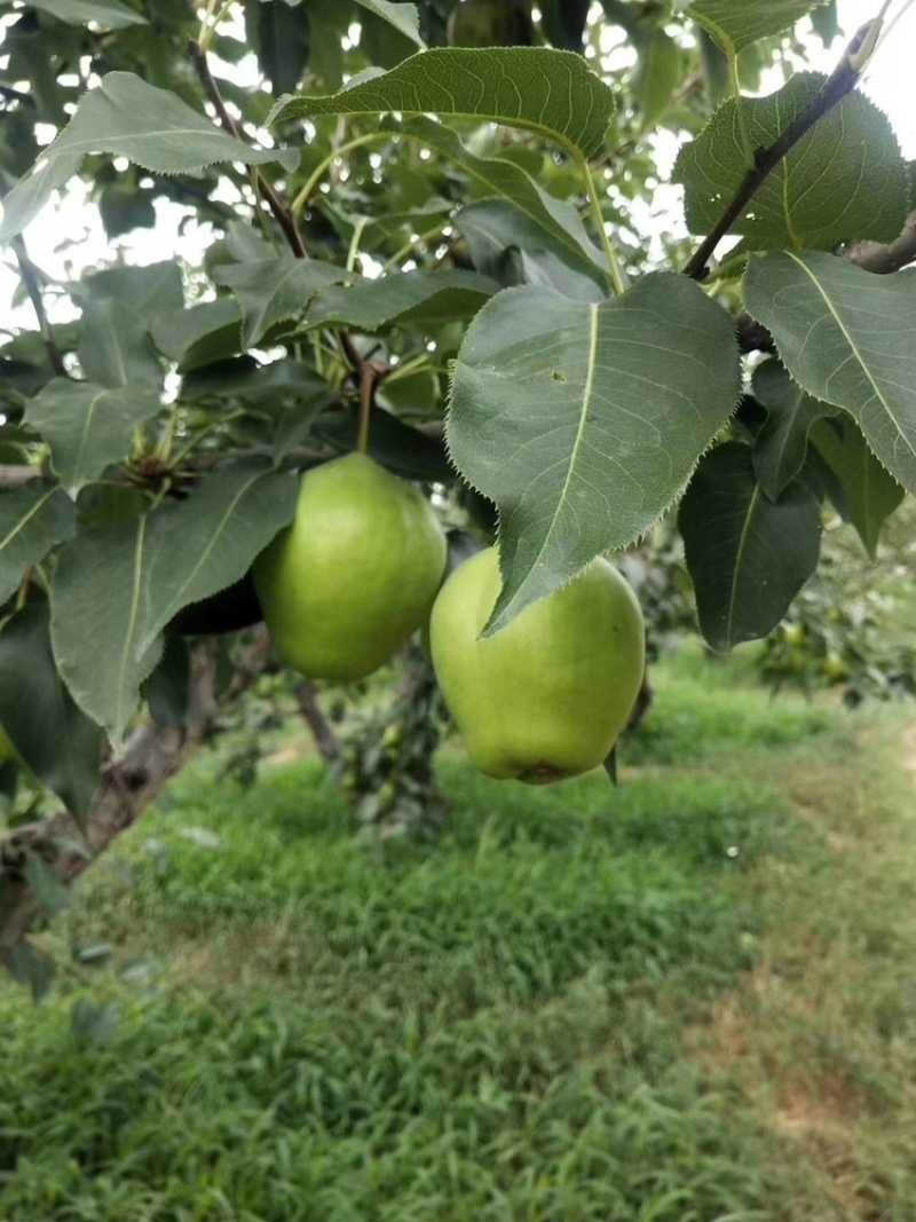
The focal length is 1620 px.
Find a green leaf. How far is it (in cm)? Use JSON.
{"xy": [586, 419], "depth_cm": 44.2}
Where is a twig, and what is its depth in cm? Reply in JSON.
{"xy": [263, 187], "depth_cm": 60.2}
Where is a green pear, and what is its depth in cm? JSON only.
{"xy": [537, 670], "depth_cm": 57.1}
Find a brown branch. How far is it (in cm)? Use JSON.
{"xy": [780, 151], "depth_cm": 48.2}
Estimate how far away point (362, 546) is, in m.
0.616
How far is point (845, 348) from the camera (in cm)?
45.9
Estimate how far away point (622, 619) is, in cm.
57.9
